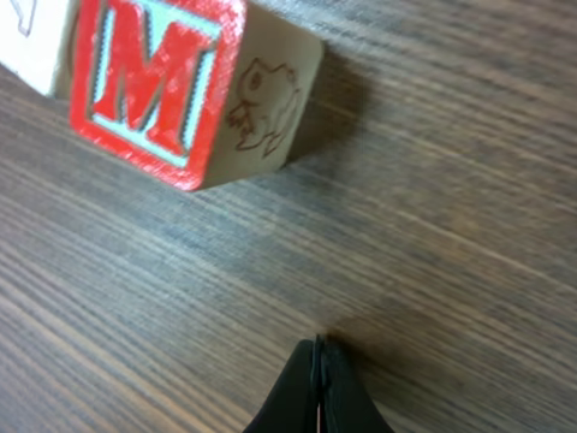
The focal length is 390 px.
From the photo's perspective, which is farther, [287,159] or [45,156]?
[45,156]

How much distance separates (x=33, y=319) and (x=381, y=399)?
0.417ft

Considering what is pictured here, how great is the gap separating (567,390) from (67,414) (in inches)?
6.55

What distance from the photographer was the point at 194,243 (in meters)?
0.106

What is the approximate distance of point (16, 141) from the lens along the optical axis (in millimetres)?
127

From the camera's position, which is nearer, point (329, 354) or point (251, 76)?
point (251, 76)

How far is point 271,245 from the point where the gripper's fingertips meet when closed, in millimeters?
30

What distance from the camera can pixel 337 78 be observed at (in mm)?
79

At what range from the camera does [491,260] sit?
0.075m

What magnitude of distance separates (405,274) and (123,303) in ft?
0.288

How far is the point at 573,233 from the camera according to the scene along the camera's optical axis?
6.7cm

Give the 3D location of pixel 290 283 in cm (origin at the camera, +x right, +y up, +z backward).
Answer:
(0.1, -1.6, -9.6)

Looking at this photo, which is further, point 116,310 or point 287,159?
point 116,310

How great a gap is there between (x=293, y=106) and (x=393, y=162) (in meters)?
0.023

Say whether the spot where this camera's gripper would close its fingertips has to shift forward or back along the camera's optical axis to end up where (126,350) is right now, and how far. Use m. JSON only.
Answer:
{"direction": "forward", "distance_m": 0.035}

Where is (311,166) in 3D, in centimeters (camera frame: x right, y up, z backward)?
(0.5, 1.1, -8.6)

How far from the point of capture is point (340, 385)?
0.068 m

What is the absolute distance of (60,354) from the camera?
14.6 centimetres

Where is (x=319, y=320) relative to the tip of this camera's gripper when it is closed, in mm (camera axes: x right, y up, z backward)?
(0, 9, -1)

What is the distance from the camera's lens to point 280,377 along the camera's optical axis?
2.90 inches

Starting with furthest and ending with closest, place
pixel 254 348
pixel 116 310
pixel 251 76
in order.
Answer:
pixel 116 310 → pixel 254 348 → pixel 251 76

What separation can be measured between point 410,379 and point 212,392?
0.198 feet

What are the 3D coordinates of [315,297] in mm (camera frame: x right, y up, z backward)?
(7, -20, -94)

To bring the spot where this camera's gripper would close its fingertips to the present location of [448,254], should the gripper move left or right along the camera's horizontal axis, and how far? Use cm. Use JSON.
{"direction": "right", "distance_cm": 2.5}

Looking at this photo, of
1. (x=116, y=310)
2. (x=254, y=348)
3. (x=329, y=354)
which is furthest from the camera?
(x=116, y=310)

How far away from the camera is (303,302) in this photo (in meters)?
0.096
